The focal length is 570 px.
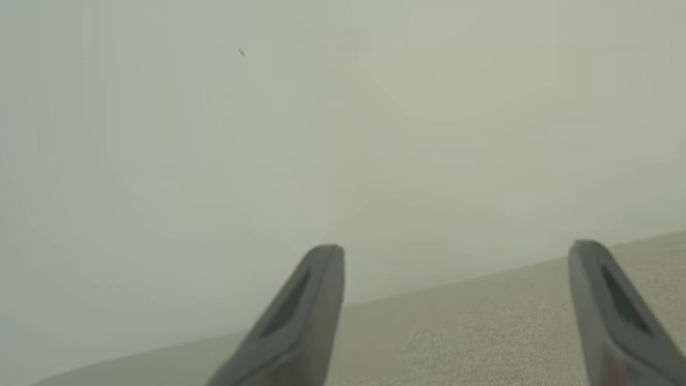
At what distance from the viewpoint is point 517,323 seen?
1.201ft

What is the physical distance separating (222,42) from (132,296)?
0.37 meters

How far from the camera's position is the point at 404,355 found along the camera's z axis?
0.38 meters

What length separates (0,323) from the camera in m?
0.92

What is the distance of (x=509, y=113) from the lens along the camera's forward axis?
1.894 ft

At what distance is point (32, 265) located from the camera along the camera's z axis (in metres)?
0.86

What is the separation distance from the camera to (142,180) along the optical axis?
754 millimetres

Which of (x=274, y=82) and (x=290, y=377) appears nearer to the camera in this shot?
(x=290, y=377)

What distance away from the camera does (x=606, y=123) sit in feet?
1.79

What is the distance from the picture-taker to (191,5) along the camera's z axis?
66.4 cm

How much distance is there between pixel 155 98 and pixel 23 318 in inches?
16.26

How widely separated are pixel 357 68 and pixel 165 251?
348 mm

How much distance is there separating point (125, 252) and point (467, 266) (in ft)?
1.44

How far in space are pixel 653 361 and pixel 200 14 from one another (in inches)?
25.82

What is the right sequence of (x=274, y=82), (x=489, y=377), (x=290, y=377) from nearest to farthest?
(x=290, y=377) < (x=489, y=377) < (x=274, y=82)

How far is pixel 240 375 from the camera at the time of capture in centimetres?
8.1

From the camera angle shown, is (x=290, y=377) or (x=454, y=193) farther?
(x=454, y=193)

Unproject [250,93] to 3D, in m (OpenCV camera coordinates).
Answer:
(-0.097, -0.108, 0.671)

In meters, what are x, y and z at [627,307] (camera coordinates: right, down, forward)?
(0.045, 0.018, 0.083)

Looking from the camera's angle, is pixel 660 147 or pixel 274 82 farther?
pixel 274 82

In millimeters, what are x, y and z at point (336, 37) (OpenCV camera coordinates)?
(-4, -160, 618)

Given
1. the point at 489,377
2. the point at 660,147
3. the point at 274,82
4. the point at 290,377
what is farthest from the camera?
the point at 274,82

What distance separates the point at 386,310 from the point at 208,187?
0.34m
